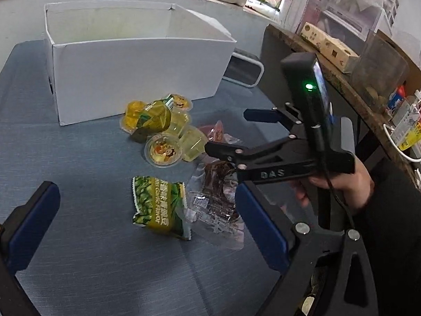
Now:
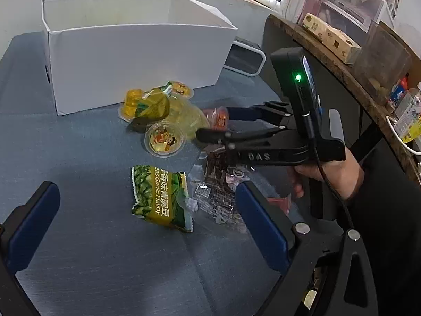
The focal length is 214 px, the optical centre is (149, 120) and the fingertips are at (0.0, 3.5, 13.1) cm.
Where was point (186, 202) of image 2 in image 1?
[185, 213]
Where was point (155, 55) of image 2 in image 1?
[155, 68]
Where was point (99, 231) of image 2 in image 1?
[100, 239]
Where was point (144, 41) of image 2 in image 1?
[145, 55]
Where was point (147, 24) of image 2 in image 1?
[148, 39]
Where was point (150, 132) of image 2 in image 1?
[150, 143]
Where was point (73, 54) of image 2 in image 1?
[77, 67]
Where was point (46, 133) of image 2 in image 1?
[48, 142]
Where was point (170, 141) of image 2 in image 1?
[169, 152]
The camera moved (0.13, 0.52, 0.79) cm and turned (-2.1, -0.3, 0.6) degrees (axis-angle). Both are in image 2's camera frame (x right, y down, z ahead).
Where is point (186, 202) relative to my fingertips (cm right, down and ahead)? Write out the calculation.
Same point in image 1: (185, 213)
Lens distortion: small
With the camera's turn undone = (185, 213) rotated by (2.1, 0.3, -0.6) degrees = (187, 204)
Disparity in y = 204 − 202 = 2 px, too small to triangulate
Estimated depth ≈ 20.1 cm
Right of the camera ≈ 3.8 cm
Down from the camera ≈ 8.2 cm
Offset = (right, down, depth) − fingertips = (3.8, 8.2, 20.1) − (0.0, 3.5, 13.1) = (3.8, 4.7, 7.0) cm
Between the fingers? no
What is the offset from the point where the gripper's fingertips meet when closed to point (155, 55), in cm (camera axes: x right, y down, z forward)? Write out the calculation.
Same point in image 1: (155, 68)
Lens distortion: small
With the camera's turn undone = (155, 68) rotated by (2.1, 0.3, -0.6) degrees = (156, 60)
Disparity in y = 60 − 55 = 5 px, too small to triangulate
Estimated depth ≈ 27.3 cm
Right of the camera ≈ 0.8 cm
Down from the camera ≈ -8.6 cm
Offset = (right, down, depth) − fingertips = (0.8, -8.6, 27.3) − (0.0, 3.5, 13.1) = (0.8, -12.1, 14.2) cm
Between the fingers? no
